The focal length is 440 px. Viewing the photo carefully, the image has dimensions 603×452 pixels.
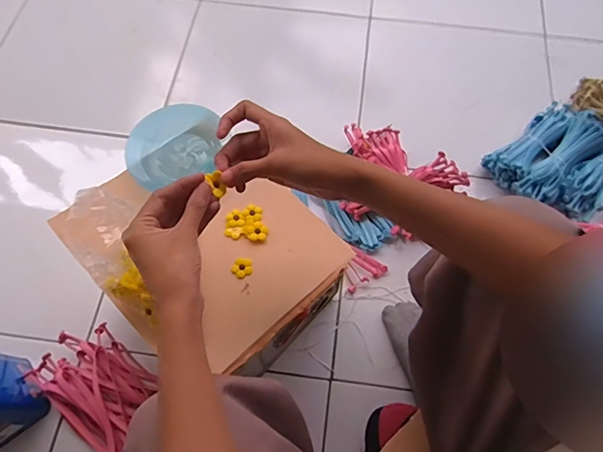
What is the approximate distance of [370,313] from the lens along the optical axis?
72.2cm

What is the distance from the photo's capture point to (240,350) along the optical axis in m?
0.465

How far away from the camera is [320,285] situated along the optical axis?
19.54 inches

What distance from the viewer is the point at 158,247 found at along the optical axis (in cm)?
35.6

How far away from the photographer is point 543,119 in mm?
810

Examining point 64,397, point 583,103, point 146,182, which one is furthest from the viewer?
point 583,103

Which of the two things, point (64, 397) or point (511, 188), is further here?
point (511, 188)

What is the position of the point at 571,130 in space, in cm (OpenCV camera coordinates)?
(48.9, -17.2, 78.9)

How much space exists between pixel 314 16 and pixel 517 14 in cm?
62.5

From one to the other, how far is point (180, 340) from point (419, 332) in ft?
0.762

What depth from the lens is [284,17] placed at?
0.976 meters

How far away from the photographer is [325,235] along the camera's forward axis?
20.33 inches

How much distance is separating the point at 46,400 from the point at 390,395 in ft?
1.659

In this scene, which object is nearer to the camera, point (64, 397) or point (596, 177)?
point (64, 397)

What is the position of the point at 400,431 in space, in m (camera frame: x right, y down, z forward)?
(0.125, 0.260, 0.556)

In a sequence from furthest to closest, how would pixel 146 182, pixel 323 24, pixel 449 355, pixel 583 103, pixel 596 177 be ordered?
pixel 323 24
pixel 583 103
pixel 596 177
pixel 146 182
pixel 449 355

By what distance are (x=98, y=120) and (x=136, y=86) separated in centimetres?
10.5

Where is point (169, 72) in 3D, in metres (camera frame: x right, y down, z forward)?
(-0.273, -0.319, 0.920)

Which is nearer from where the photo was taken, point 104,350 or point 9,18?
point 104,350

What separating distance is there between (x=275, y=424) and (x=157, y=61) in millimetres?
794

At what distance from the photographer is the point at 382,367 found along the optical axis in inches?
26.79

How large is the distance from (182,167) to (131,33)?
1.941ft

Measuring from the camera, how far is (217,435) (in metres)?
0.321
